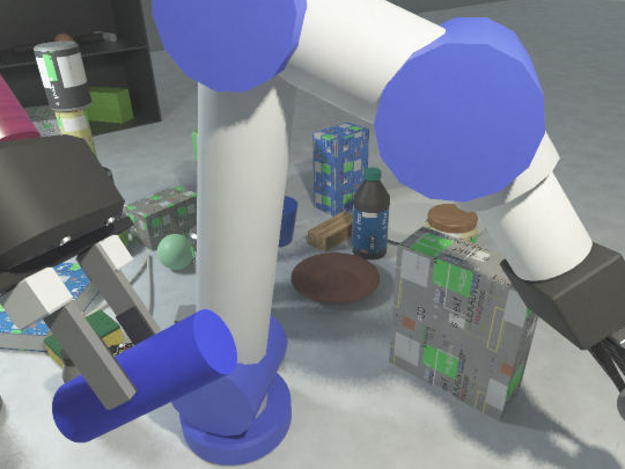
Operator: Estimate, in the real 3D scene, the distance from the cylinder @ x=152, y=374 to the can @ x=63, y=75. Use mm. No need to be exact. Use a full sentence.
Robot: distance from the cylinder @ x=152, y=374 to the can @ x=63, y=75 is roughly 826 millimeters
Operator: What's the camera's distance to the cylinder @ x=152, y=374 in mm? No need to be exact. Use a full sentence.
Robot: The cylinder @ x=152, y=374 is at a depth of 213 millimeters.
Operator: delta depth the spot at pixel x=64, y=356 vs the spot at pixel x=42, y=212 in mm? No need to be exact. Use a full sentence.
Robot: Relative to the spot at pixel x=42, y=212, the spot at pixel x=64, y=356 is further back by 402 millimeters.
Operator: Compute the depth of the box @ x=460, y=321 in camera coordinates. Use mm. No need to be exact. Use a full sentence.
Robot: The camera is separated from the box @ x=460, y=321 by 613 millimeters.
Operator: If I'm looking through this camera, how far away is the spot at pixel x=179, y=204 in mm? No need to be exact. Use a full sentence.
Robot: The depth of the spot at pixel x=179, y=204 is 1014 millimeters.
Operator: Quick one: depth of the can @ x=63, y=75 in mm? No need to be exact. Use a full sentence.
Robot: The z-distance from the camera to the can @ x=63, y=75 is 871 millimeters.
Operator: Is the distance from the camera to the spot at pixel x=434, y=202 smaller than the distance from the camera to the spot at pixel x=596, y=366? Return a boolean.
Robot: false
